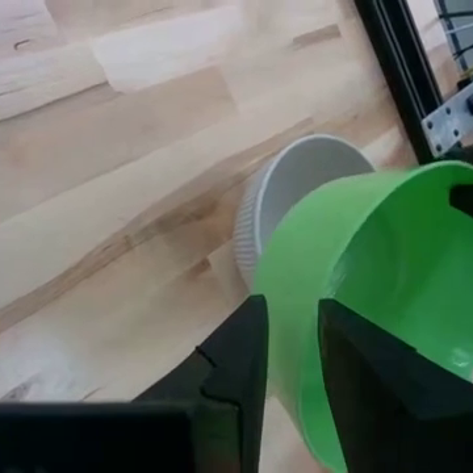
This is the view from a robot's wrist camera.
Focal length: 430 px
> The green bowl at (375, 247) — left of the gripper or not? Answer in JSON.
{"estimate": false}
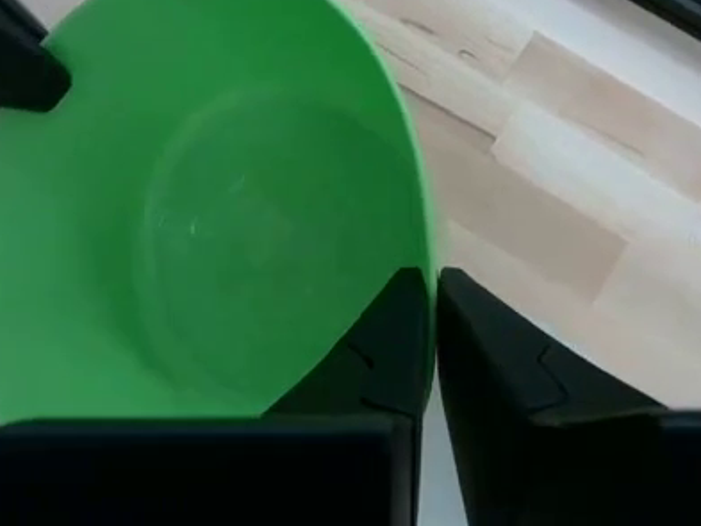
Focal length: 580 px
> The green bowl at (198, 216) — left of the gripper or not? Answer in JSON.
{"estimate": true}
